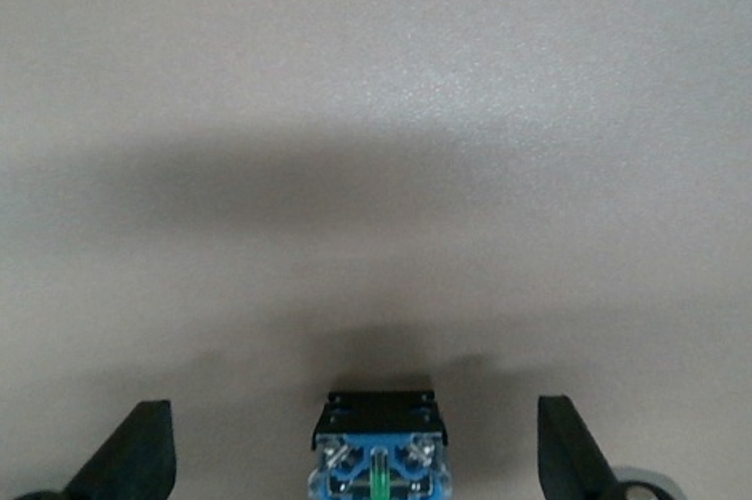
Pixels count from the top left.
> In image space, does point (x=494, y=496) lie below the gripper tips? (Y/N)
Y
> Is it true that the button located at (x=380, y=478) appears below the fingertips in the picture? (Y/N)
Y
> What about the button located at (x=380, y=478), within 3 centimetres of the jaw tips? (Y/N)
Y
